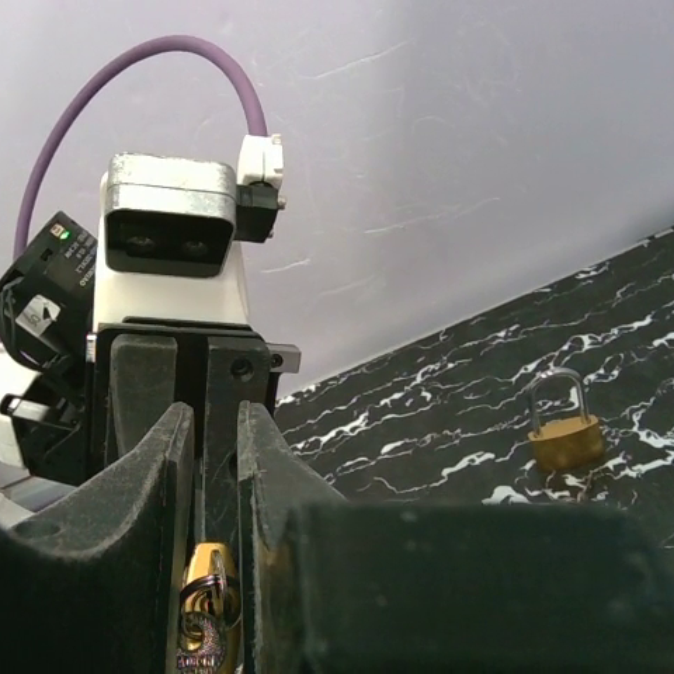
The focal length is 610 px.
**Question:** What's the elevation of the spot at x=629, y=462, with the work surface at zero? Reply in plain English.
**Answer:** Its height is 0.0 in.

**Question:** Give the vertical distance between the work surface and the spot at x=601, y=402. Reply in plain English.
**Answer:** Its height is 0.0 in.

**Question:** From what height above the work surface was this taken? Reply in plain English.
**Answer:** It's 19.3 in up.

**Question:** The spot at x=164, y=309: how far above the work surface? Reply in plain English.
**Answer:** It's 15.5 in up.

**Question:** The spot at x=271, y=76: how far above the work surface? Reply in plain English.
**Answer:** It's 13.7 in up.

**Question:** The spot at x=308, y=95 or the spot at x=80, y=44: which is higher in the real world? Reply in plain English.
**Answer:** It's the spot at x=80, y=44.

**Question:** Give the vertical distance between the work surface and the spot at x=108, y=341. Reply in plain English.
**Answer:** It's 15.7 in up.

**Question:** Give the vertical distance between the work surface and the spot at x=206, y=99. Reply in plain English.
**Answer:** Its height is 14.1 in.

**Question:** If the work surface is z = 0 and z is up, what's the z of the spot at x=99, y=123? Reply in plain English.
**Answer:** Its height is 15.2 in.

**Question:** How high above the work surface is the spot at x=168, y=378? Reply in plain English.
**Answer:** It's 15.1 in up.

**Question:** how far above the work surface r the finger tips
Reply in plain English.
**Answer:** I'd estimate 15.8 in.

